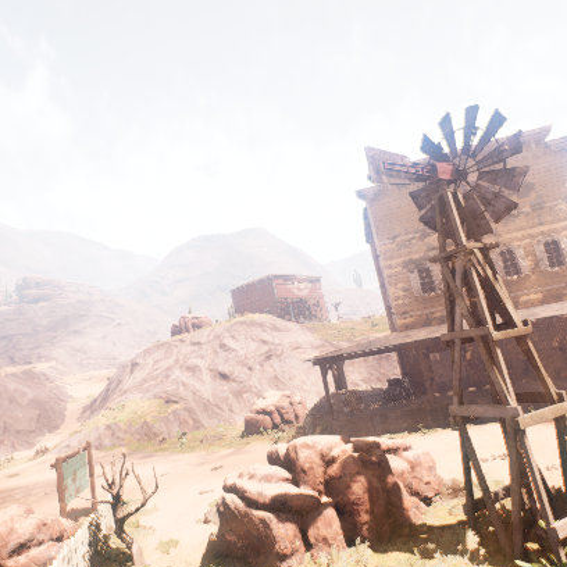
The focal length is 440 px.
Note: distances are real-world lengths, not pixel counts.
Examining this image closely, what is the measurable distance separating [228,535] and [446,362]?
24.1m

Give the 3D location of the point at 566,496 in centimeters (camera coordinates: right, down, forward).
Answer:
(515, 391, 860)

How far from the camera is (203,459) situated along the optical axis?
2110 centimetres

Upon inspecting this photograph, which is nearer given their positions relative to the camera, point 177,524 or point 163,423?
point 177,524

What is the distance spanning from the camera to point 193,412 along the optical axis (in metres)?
31.9

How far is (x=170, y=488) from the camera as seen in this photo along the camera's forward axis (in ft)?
54.2

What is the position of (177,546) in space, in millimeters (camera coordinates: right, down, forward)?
(-2594, 6350, 10712)

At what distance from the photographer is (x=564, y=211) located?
74.4 ft

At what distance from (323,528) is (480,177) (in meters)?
7.72

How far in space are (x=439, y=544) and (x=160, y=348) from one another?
3660 centimetres

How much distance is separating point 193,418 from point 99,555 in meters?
21.0

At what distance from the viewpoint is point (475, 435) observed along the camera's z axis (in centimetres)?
1680

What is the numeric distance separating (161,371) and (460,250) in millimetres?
33349

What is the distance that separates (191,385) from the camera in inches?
1367

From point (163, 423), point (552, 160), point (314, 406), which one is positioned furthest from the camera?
point (163, 423)

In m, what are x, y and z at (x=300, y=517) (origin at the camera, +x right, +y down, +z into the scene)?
(0.32, 4.69, 9.05)

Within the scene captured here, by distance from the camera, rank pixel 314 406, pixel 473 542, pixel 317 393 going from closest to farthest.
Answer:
pixel 473 542 < pixel 314 406 < pixel 317 393

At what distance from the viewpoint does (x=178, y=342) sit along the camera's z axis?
41.1 meters

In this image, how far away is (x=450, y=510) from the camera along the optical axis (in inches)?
396

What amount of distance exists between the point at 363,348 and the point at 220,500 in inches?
468

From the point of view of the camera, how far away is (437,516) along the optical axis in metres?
10.0

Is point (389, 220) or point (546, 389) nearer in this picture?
point (546, 389)
